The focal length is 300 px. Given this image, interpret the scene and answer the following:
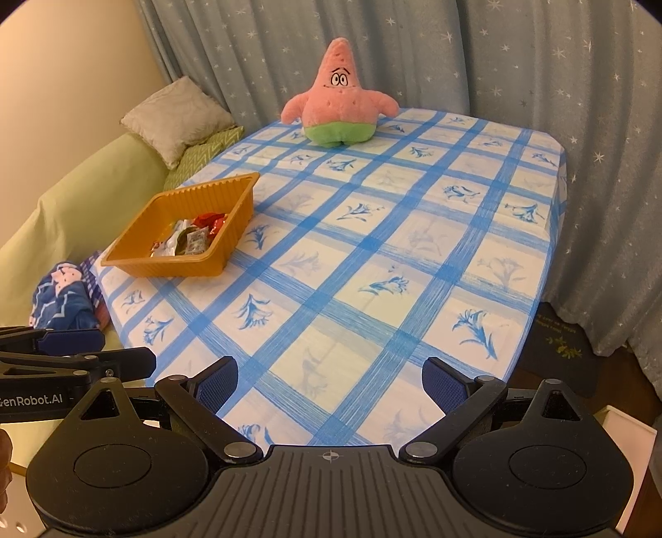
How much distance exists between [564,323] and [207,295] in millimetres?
1255

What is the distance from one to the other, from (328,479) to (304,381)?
26.4cm

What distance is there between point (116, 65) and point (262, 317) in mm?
1811

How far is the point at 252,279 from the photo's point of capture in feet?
1.393

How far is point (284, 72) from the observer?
96.9 centimetres

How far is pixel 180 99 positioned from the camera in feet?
3.924

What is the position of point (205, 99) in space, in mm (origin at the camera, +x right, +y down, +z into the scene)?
(-635, -951, 1276)

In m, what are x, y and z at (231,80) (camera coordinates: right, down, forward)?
(-0.460, -0.962, 1.157)

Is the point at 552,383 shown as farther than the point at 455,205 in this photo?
No

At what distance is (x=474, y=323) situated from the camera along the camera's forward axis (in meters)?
0.302

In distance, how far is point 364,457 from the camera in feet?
0.182

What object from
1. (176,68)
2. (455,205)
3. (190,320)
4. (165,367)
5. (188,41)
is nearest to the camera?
(165,367)

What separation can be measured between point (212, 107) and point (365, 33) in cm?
92.0

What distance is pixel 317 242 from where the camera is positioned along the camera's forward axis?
0.446 metres

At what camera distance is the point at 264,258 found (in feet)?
1.473

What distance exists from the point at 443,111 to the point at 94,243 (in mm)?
1536

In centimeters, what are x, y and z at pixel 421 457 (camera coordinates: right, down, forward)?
(1.9, 3.5, 5.4)

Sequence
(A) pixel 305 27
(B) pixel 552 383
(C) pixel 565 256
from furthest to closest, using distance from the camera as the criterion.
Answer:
(C) pixel 565 256
(A) pixel 305 27
(B) pixel 552 383

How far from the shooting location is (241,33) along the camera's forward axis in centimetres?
89.0

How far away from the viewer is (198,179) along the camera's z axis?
717 mm

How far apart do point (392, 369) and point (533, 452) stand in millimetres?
250

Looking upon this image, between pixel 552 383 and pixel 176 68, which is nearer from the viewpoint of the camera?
pixel 552 383
